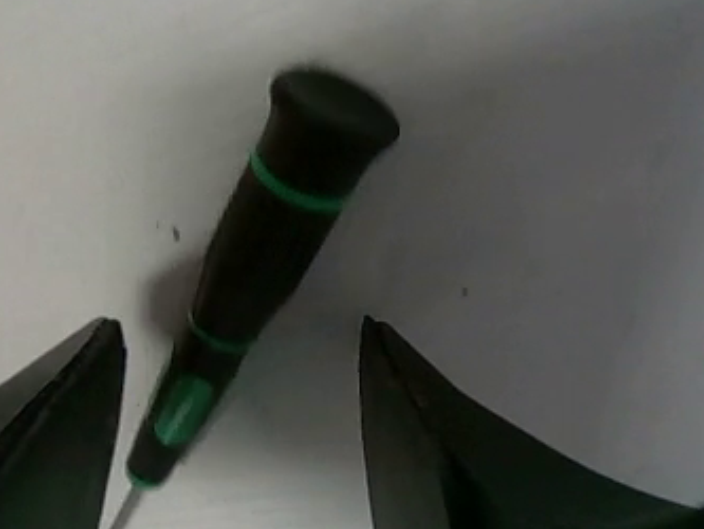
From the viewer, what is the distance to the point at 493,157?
13.0 cm

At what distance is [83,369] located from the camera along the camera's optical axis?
115mm

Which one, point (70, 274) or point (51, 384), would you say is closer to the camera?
point (51, 384)

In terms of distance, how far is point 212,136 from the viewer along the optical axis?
0.134 metres

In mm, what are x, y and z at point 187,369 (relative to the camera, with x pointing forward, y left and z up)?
(149, 30, -19)

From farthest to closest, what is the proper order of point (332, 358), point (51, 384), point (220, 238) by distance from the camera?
point (332, 358)
point (220, 238)
point (51, 384)

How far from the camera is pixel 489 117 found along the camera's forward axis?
0.413 feet

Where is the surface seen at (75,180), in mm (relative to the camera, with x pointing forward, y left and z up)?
(142, 49, 15)

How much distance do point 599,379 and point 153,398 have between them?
8.3cm

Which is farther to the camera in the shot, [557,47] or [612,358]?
[612,358]

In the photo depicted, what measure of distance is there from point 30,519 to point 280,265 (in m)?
0.056

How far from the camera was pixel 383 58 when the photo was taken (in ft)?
0.404

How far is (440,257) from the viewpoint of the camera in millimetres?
141

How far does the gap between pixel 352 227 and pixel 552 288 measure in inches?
1.37

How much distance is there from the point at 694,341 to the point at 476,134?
0.171 feet

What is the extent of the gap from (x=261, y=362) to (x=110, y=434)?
35mm

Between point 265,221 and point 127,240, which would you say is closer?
point 265,221

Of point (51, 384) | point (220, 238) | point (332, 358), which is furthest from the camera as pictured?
point (332, 358)

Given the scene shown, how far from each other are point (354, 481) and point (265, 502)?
2.2 cm

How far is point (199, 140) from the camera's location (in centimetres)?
13.4

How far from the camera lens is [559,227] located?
134 mm

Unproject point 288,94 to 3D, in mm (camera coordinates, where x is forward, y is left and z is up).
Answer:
(119, 9, 25)

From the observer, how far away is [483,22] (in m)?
0.118
